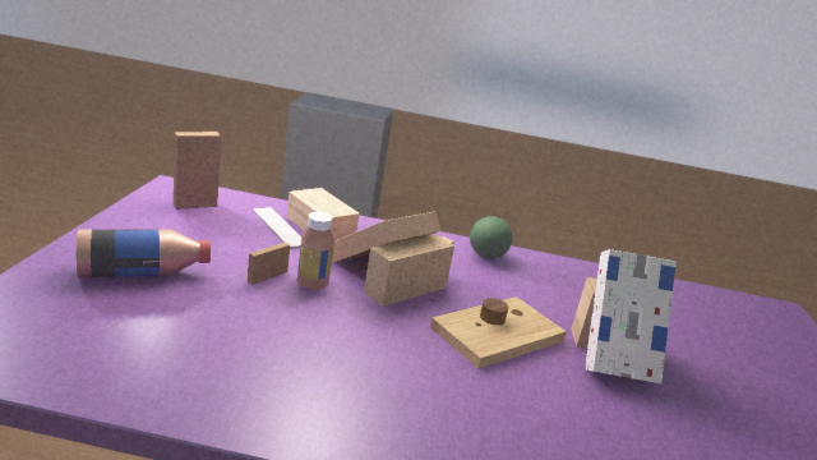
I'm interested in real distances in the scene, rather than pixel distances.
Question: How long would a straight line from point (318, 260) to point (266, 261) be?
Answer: 6.8 centimetres

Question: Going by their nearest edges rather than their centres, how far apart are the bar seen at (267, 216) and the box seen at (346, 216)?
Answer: 1.3 centimetres

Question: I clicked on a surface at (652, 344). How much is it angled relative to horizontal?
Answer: 59°

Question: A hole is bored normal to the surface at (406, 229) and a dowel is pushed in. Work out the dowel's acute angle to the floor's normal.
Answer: 53°

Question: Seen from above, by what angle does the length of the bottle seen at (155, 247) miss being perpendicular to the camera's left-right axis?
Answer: 65°

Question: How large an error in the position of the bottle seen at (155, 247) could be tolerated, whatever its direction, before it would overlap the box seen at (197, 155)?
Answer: 17.4 centimetres

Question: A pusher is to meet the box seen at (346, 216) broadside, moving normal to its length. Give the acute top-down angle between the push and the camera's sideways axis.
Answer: 43°

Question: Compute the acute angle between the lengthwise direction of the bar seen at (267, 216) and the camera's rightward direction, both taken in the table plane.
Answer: 56°

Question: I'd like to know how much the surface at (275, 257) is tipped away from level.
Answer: 89°

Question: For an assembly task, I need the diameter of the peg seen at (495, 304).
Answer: 3.3 centimetres

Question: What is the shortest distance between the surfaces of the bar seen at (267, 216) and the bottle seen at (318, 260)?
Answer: 7.4 centimetres

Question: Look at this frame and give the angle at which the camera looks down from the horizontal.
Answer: 23°

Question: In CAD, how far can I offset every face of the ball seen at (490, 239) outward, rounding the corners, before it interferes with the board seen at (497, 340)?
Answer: 11.9 centimetres

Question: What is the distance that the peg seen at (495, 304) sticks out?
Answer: 2.0 centimetres

